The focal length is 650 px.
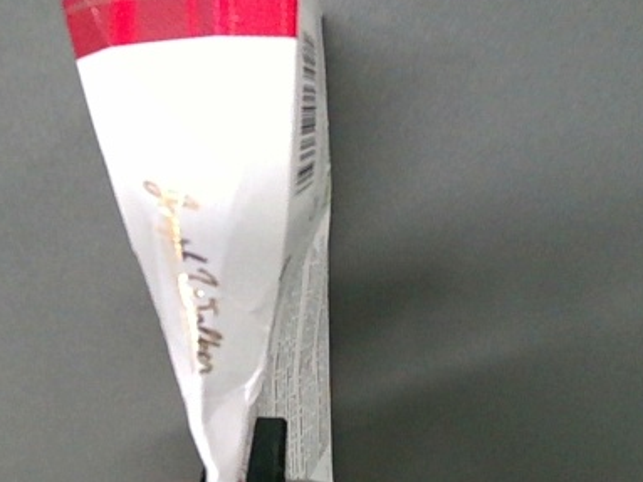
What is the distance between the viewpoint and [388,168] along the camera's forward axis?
0.205 metres

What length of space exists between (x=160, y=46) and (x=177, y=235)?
0.030 m

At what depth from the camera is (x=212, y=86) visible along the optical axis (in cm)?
10.1

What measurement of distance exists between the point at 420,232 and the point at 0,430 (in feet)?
0.540

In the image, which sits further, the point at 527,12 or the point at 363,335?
the point at 363,335

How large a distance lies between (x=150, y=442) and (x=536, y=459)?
13.4 centimetres

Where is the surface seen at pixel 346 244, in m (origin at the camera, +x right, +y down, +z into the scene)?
(0.008, 0.001, 0.211)

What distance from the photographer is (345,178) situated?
0.206 metres

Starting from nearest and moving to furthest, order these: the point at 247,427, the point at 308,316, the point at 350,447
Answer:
1. the point at 247,427
2. the point at 308,316
3. the point at 350,447

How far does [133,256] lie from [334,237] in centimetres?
6.7

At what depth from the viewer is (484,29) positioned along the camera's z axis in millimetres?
196

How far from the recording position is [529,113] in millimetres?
201

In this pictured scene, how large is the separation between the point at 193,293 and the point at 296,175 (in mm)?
26

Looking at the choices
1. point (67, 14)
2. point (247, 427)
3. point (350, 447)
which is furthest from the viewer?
point (350, 447)

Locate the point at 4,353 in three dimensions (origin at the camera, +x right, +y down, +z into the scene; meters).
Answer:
(-0.111, 0.039, 0.223)

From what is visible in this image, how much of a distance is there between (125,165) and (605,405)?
18.3 cm

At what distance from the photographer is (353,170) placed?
8.10 inches

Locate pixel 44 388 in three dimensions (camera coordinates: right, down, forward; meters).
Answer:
(-0.098, 0.052, 0.225)

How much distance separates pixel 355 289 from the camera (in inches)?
8.41

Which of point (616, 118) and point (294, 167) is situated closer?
point (294, 167)

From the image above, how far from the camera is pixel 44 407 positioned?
227 millimetres

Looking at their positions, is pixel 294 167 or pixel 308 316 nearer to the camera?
pixel 294 167

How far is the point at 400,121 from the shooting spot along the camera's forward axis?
20.2cm
